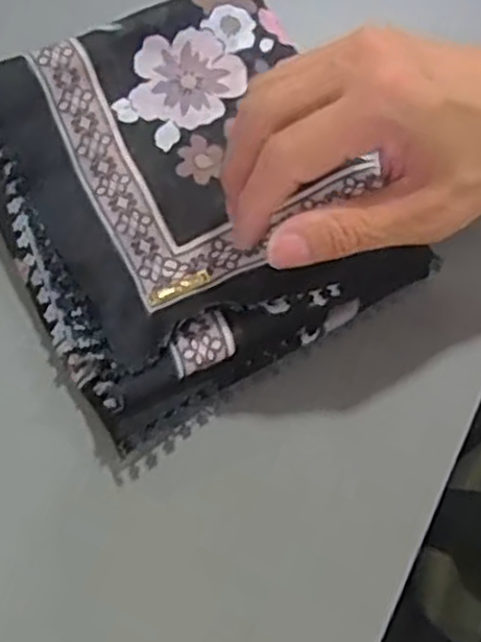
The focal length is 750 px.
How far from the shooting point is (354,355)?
0.373 metres

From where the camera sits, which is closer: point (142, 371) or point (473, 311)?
point (142, 371)

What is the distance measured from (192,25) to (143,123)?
2.36 inches

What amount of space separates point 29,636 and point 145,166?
24.3 centimetres

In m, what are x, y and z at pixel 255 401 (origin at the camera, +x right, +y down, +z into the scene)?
(0.007, 0.037, 0.361)

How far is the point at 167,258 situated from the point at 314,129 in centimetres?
11.4

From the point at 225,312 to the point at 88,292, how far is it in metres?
0.065

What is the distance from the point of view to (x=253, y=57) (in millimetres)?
384

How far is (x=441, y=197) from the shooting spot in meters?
0.288

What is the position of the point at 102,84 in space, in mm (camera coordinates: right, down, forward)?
(-70, -121, 371)

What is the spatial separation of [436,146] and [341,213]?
0.043 metres

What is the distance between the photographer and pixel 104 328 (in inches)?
13.35

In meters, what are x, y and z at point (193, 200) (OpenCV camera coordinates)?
(-0.023, -0.060, 0.367)

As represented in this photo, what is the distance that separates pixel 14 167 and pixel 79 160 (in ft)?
0.109

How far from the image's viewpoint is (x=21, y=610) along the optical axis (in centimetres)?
39.7

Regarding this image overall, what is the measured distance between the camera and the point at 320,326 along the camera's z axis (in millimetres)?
363

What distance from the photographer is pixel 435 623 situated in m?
0.437

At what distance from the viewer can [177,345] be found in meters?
0.335

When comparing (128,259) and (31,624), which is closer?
(128,259)

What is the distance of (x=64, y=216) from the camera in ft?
1.176
